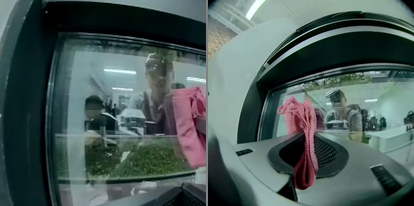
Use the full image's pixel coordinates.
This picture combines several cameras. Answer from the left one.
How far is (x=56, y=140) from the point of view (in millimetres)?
333

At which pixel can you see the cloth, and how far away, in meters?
(190,136), 0.207 meters

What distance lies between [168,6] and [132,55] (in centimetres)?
15.5

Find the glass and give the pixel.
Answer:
(112, 123)

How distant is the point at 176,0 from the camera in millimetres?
191

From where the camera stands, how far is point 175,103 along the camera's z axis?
0.760ft

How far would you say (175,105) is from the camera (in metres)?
0.232

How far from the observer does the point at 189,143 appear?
20.6 centimetres

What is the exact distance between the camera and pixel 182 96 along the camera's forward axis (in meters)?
0.225

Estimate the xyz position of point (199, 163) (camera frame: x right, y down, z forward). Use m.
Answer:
(0.158, 0.110, 0.195)

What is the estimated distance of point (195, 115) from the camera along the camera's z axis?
211mm

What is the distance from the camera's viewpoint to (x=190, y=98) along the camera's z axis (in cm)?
21.9

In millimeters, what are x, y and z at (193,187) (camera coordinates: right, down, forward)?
(55, 60, 74)

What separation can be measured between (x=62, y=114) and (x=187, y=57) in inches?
12.49
